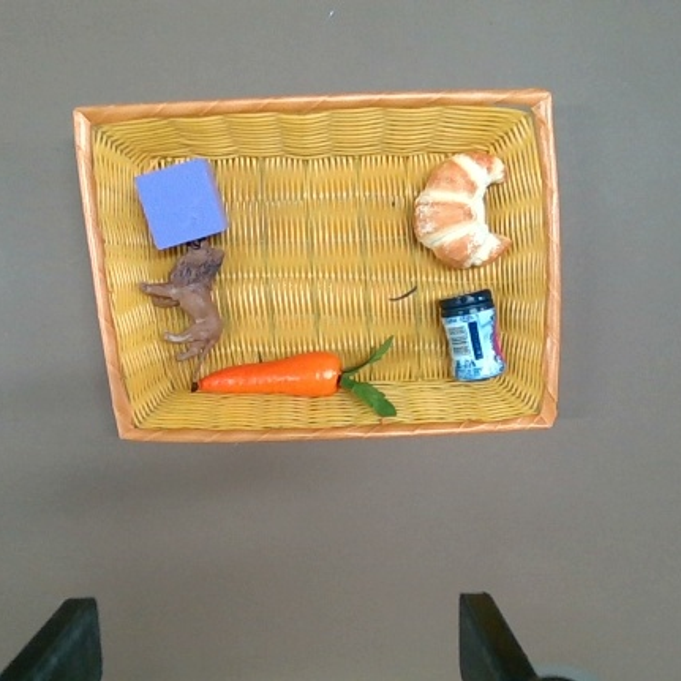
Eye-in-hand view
Input: need width of the yellow tray
A rough figure will do.
Output: about 0.28 m
Input: What's the distance from my viewpoint to the yellow tray? A rough figure will do.
Output: about 0.52 m
Input: The yellow tray — how long is it? A rough figure will do.
Output: about 0.39 m
